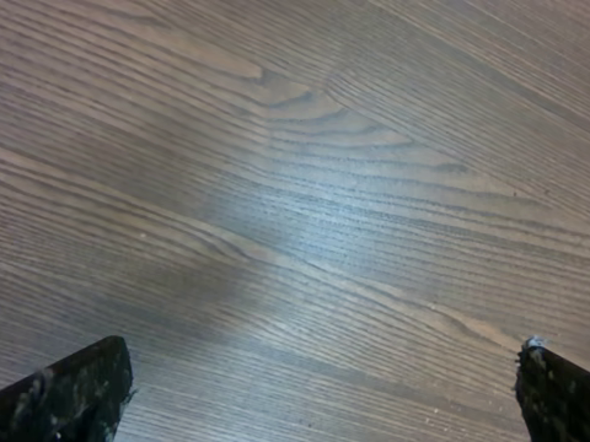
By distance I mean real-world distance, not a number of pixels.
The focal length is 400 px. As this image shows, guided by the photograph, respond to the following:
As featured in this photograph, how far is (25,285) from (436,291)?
301mm

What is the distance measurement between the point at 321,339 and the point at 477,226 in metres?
0.164

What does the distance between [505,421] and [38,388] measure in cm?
38.4

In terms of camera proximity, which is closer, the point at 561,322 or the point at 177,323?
the point at 177,323

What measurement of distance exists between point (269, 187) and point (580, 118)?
0.301m

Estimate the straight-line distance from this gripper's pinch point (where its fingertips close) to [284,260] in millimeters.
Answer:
210

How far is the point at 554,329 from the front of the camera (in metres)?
0.347

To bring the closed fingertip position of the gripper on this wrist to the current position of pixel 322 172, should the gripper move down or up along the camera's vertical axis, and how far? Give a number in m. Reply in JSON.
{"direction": "up", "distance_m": 0.072}

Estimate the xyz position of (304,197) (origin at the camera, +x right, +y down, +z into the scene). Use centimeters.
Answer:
(0.8, -1.8, 30.7)

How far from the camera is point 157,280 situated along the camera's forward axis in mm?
290

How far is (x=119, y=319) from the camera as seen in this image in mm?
286

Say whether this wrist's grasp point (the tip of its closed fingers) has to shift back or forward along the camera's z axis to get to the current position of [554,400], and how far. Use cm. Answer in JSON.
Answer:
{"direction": "back", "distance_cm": 1.9}

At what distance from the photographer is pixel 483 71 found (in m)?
0.335

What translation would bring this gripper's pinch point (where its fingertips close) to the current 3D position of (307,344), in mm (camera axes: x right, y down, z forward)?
(3, 61, 213)

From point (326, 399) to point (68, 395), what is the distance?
0.265 meters

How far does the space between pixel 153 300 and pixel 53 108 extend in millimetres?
145

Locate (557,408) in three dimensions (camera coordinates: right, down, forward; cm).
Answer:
(5.3, 3.8, 7.5)

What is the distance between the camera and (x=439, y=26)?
0.327 meters

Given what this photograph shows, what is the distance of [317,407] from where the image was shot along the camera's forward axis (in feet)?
1.015

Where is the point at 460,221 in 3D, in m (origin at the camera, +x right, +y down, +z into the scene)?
(0.141, 0.001, 0.330)

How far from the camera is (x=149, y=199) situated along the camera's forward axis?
0.289 m

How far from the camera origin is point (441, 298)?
0.327 metres

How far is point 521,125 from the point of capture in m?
0.341

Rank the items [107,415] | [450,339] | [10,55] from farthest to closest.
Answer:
[450,339] → [10,55] → [107,415]

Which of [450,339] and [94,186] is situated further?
[450,339]

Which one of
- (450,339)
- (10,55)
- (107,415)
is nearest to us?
(107,415)
